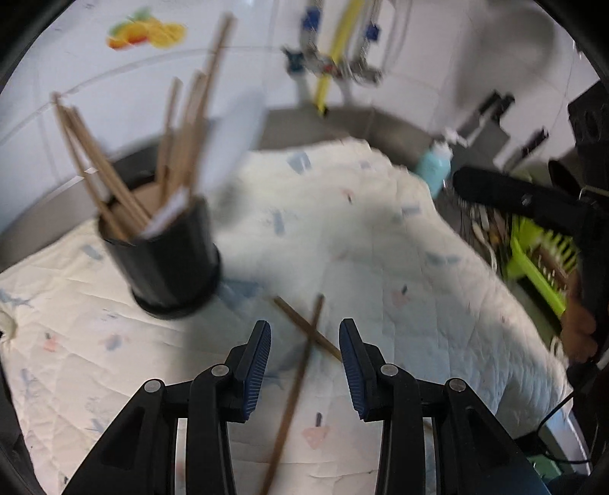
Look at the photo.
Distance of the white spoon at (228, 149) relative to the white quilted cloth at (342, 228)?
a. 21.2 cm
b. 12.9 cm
a
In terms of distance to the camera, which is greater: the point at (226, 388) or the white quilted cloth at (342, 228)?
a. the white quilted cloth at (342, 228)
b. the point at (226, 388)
a
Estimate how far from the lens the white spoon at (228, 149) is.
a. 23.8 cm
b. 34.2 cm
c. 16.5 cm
c
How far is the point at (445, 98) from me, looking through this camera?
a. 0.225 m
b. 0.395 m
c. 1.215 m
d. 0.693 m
b
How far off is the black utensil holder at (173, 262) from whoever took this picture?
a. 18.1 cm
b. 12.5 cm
a
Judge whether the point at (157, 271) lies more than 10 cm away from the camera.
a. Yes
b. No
a
